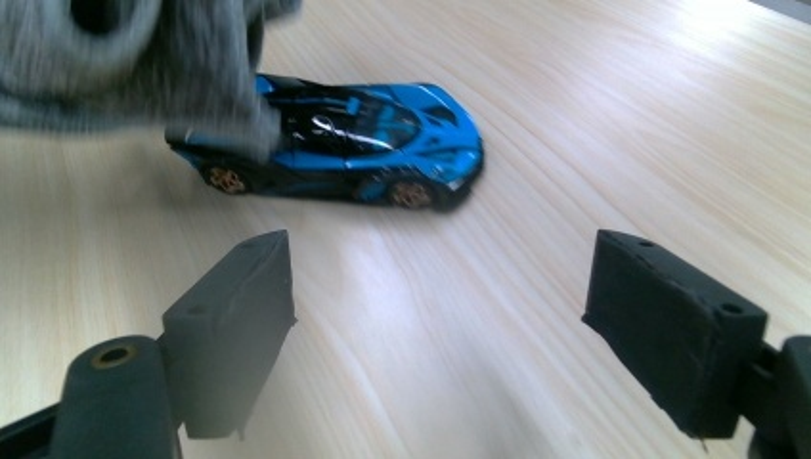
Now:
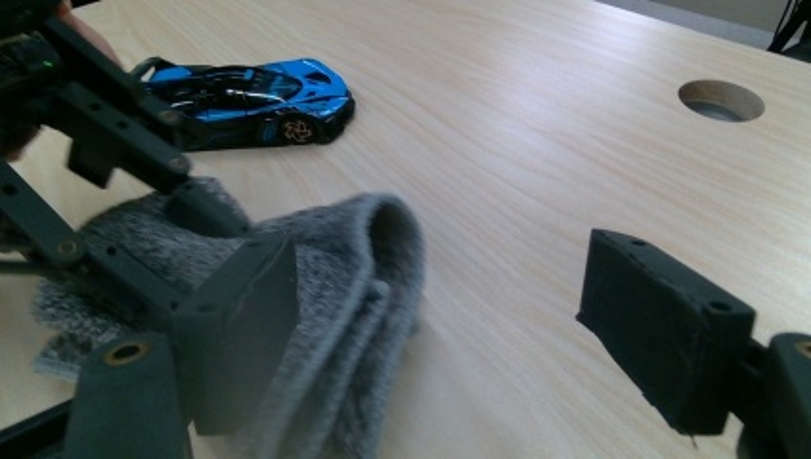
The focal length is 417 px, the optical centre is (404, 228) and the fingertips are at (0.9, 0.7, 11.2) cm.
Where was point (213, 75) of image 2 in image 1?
[305, 102]
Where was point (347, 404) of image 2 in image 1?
out of view
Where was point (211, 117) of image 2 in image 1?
[297, 163]
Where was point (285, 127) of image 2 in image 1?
[396, 187]
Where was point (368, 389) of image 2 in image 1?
out of view
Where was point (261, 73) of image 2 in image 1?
[367, 102]
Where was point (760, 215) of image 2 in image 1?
out of view
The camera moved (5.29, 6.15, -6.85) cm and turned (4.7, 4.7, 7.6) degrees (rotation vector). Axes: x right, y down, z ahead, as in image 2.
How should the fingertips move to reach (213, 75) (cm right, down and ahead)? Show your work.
Match in image 1: (305, 102)
Lens distortion: small
Corrected for the turn = (305, 102) rotated by (-4.7, -4.7, -7.6) degrees = (257, 152)
Parallax in y = 152 - 75 = 77 px
Pixels from centre = 152 - 228 = -76 px
Depth = (focal length * move down - pixels from centre * move ahead) / parallax = (417 * 6.15 - (-76) * (-6.85)) / 77 = (2564.55 - 520.6) / 77 = 2043.95 / 77 = 26.5 cm
Right of the camera ≈ -12.3 cm
Down from the camera ≈ -9.8 cm
Offset = (right, down, depth) - fingertips = (-12.3, -9.8, 26.5) - (0.9, 0.7, 11.2) = (-13.2, -10.5, 15.3) cm
Is that point where the fingertips would close? no
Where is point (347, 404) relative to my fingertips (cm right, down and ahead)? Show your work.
Match in image 1: out of view, so can't triangulate
Estimated depth ≈ 14.7 cm
Right of the camera = (x - centre x) * depth / focal length = (347 - 404) * 14.7 / 417 = -2.0 cm
Down from the camera = (y - centre y) * depth / focal length = (404 - 228) * 14.7 / 417 = 6.2 cm
Offset = (right, down, depth) - fingertips = (-2.0, 6.2, 14.7) - (0.9, 0.7, 11.2) = (-2.9, 5.5, 3.5) cm
Is that point where the fingertips would close? no
